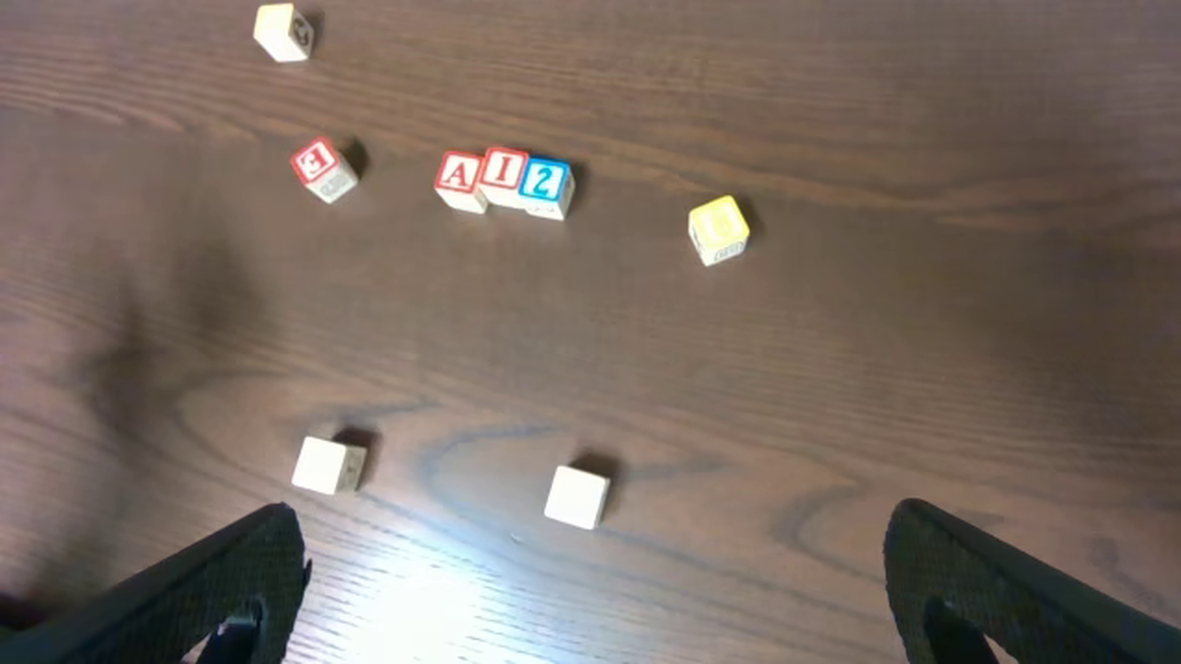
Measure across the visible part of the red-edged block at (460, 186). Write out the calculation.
True size ≈ 4.0 cm
Edges: (460, 152), (460, 209)
Apparent size = 209 - 152 = 57 px
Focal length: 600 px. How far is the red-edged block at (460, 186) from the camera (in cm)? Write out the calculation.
Distance from the camera = focal length × true size / apparent size = 600 × 4.0 / 57 = 42.1 cm
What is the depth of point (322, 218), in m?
0.461
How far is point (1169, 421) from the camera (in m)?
0.343
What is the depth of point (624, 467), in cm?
38.4
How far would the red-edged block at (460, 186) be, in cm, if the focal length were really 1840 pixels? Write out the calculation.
Distance from the camera = focal length × true size / apparent size = 1840 × 4.0 / 57 = 129.1 cm
